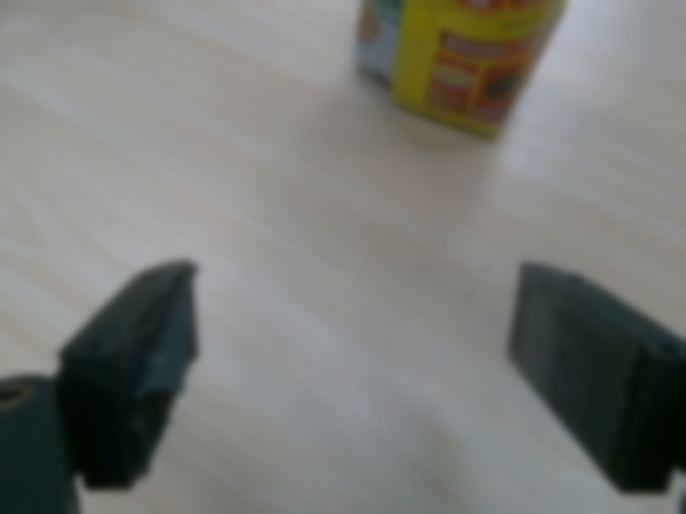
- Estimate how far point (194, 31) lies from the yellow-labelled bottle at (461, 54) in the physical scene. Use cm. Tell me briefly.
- Best guess: 14.2 centimeters.
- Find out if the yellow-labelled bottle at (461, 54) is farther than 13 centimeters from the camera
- Yep.
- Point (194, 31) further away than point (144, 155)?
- Yep.
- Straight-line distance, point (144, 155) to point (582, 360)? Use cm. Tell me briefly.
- approx 16.7 centimeters
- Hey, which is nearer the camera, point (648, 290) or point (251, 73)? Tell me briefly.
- Point (648, 290).
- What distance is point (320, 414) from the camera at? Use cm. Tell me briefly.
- Looks like 13.2 centimeters.
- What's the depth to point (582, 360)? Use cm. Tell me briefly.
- It's 8.2 centimeters away.
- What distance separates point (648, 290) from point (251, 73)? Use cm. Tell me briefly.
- About 18.1 centimeters, straight-line.
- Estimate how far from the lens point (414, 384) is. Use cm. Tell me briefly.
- Point (414, 384) sits about 13.9 centimeters away.
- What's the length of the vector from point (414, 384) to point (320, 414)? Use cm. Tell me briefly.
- That's roughly 2.9 centimeters.
